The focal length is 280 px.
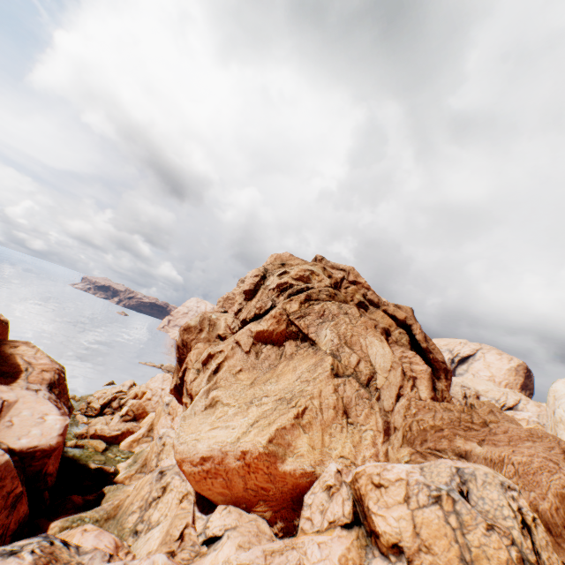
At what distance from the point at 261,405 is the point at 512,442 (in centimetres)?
1847

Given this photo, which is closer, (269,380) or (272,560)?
(272,560)

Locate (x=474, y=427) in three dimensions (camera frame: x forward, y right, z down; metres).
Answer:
(23.66, 16.08, 12.16)

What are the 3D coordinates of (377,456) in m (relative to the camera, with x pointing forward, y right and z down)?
(22.58, 7.58, 13.93)

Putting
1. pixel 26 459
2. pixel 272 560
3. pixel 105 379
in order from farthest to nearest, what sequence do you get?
pixel 105 379
pixel 26 459
pixel 272 560

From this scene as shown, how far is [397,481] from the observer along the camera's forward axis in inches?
698

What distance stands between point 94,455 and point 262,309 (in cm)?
3446

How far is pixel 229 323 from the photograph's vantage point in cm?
3431

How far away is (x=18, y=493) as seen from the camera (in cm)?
2025

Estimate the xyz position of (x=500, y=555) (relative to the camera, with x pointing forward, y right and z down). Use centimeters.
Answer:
(1427, 1099, 1380)

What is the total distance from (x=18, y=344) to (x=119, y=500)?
2067 cm

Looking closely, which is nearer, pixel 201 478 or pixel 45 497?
pixel 201 478

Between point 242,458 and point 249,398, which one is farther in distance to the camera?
point 249,398

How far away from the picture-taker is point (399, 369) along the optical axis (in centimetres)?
2922

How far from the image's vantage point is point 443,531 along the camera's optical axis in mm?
15234

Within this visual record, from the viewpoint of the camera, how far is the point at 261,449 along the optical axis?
797 inches

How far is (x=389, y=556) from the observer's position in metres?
15.2

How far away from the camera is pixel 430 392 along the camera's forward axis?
1190 inches

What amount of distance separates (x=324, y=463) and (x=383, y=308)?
69.9ft

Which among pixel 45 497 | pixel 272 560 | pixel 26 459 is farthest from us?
pixel 45 497

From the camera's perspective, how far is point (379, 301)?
37.4 m

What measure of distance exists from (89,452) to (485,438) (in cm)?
4933

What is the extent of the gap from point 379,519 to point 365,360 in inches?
533
